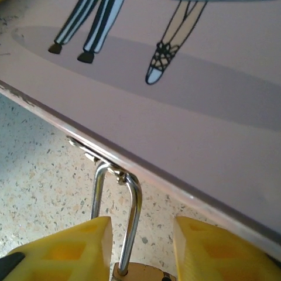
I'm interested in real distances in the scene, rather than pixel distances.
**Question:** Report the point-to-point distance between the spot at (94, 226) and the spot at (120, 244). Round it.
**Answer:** 6 cm.

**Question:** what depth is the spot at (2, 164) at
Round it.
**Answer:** 20 cm.

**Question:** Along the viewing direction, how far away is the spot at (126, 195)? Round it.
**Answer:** 14 cm.

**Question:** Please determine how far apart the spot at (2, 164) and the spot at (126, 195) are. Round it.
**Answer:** 13 cm.

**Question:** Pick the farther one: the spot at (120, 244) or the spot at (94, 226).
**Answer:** The spot at (120, 244).

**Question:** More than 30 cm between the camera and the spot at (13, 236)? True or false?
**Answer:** False.

